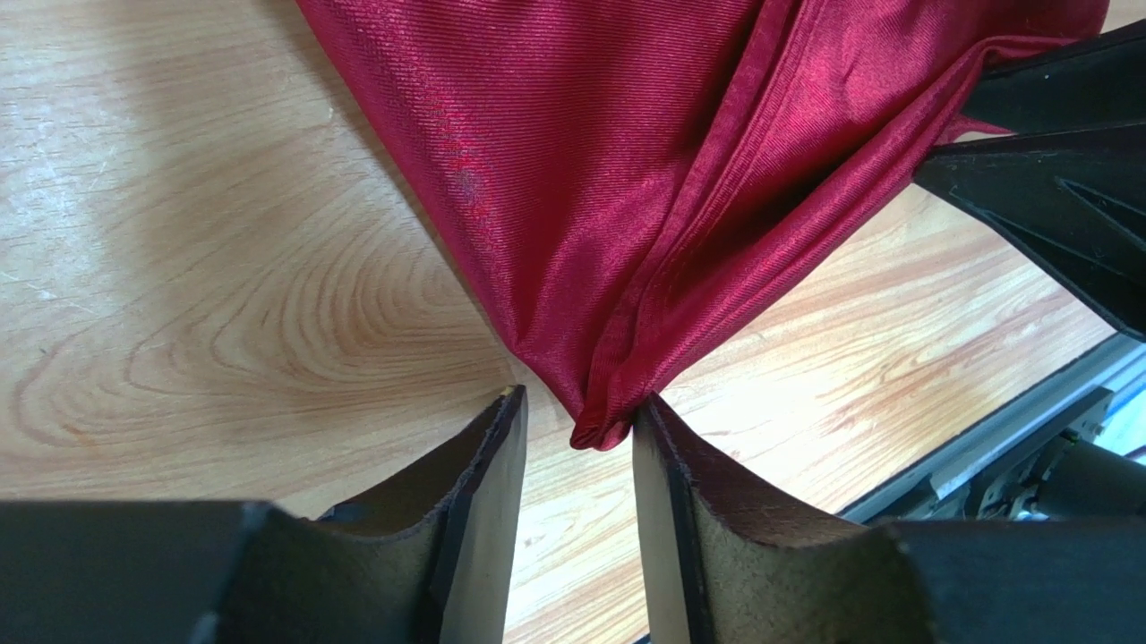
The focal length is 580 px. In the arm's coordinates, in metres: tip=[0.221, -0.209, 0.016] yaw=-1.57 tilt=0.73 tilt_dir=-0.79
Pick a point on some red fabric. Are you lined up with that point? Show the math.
Red fabric: pixel (650, 146)
Where the gripper would land, going straight down: (578, 401)
Offset right in the picture ≈ 0.023 m
Offset up in the picture ≈ 0.062 m
Picture right, in the arm's axes = (cos(yaw), sin(yaw)) = (cos(-1.57), sin(-1.57)) = (0.001, -1.000)
Picture up, in the arm's axes = (-sin(yaw), cos(yaw)) = (1.000, 0.001)
Move = offset right × picture right + offset up × picture up = 0.023 × (0.001, -1.000) + 0.062 × (1.000, 0.001) = (0.062, -0.023) m
New position = tip + move = (0.221, -0.209) + (0.062, -0.023) = (0.283, -0.232) m
Length of the move = √(0.062² + (-0.023)²) = 0.066 m
Lined up (within 0.02 m)? 0.066 ≥ 0.02, so no
